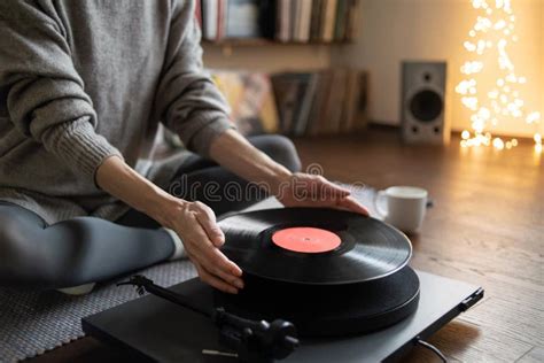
Of the vinyl record and the white mug, which lies nearer to the camera?
the vinyl record
Report the depth value at the black turntable base at <328, 303>. Round it.
~5 feet
Does the white mug fit in 0.62 feet of space side to side? (Y/N)
Y
